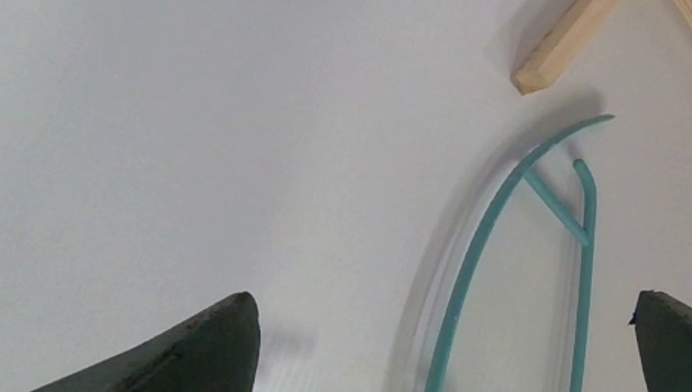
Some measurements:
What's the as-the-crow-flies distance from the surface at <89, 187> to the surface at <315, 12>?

About 11.9 centimeters.

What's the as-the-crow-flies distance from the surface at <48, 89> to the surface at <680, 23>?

About 35.2 centimeters.

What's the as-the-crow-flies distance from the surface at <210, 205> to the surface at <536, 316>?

About 17.8 centimeters.

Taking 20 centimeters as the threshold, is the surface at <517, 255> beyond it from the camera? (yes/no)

Yes.

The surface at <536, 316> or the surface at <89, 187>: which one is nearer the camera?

The surface at <89, 187>.

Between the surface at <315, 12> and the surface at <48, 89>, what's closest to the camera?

The surface at <48, 89>.

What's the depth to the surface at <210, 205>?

About 27.4 centimeters.

